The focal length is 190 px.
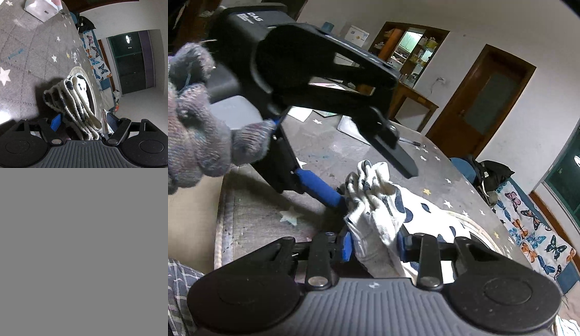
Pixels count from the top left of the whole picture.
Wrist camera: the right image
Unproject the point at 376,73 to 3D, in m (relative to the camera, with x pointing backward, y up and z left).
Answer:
(-0.092, 0.056, -0.001)

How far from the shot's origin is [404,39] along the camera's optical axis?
3.583 meters

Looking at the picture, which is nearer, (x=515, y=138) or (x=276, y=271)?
(x=276, y=271)

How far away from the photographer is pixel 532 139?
1.523 meters

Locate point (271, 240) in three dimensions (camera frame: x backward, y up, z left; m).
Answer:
(-0.157, -0.058, 0.097)

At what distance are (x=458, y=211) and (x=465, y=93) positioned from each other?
250.5cm

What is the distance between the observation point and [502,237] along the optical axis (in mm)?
452

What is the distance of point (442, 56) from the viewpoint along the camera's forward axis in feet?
8.179

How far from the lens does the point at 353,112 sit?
0.109 meters

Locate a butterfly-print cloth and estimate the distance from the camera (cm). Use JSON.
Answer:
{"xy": [533, 232], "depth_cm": 126.8}

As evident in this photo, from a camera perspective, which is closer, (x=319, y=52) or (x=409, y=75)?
(x=319, y=52)

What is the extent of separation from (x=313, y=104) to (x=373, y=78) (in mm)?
40

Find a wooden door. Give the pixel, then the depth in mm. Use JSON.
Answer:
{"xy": [482, 103], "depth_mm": 2164}

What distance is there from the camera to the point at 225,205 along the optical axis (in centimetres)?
15.1

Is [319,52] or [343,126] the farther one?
[343,126]

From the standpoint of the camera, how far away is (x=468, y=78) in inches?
85.43

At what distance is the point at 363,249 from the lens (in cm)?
12.4

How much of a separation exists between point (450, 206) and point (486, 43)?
2.863 metres

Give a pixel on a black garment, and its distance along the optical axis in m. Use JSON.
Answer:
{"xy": [492, 170], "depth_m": 1.710}

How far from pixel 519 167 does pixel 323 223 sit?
220.6cm
